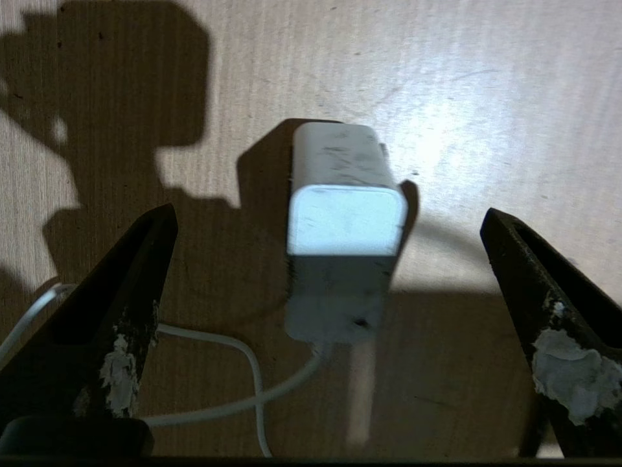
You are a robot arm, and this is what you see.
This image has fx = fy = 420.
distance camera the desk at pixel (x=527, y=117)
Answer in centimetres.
approx. 17.1 centimetres

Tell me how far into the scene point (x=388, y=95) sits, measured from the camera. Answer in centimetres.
approx. 16.4 centimetres

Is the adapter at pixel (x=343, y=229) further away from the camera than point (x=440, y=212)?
no

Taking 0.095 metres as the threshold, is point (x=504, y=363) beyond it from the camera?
yes

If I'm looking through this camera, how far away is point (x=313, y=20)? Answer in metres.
approx. 0.159 metres

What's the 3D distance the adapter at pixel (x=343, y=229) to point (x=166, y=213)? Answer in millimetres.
approx. 49 millimetres

